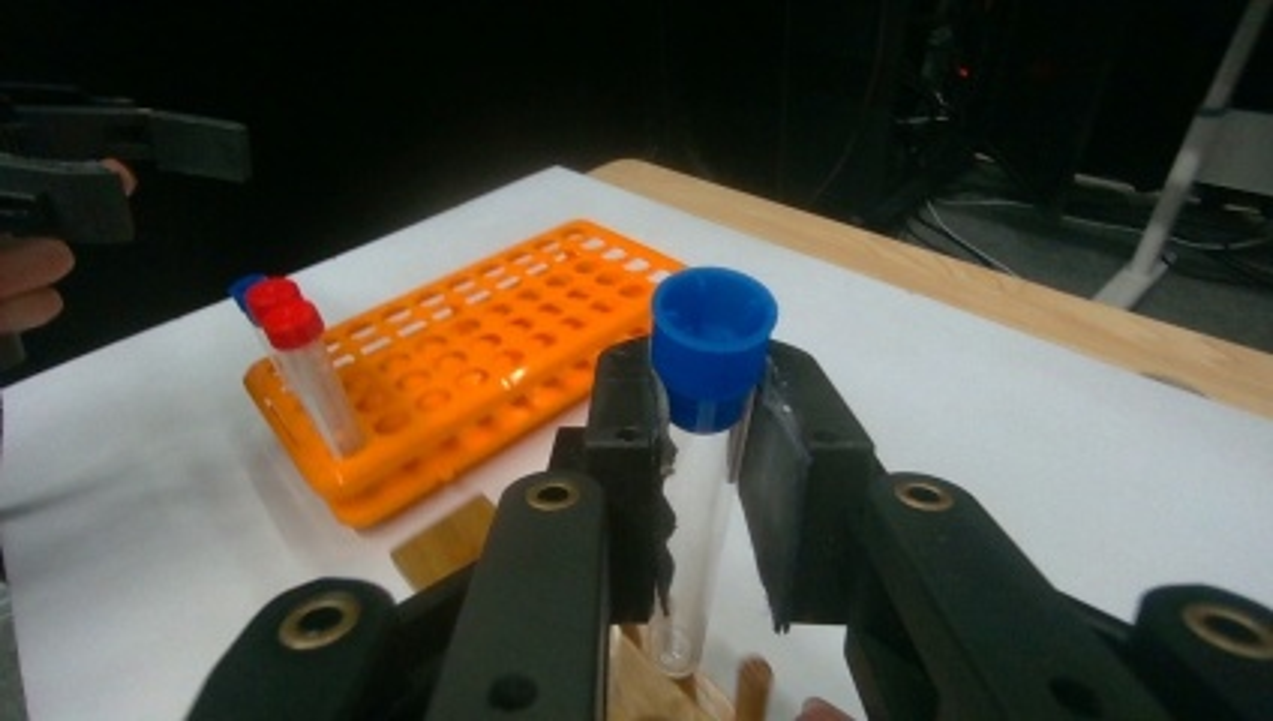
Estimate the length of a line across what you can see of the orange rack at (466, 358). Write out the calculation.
Actual span ≈ 24.0 cm
Opposite edges: (290, 455), (677, 261)
Apparent span = √((677 − 290)² + (455 − 261)²) = 433 px
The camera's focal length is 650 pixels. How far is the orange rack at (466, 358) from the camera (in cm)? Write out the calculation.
Depth = focal length × actual span ÷ apparent span = 650 × 24.0 ÷ 433 = 36.0 cm
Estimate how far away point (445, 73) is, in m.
1.19
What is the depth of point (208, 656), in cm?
27.5
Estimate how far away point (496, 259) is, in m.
0.43
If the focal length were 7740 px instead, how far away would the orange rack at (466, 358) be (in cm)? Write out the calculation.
Depth = focal length × actual span ÷ apparent span = 7740 × 24.0 ÷ 433 = 429.0 cm
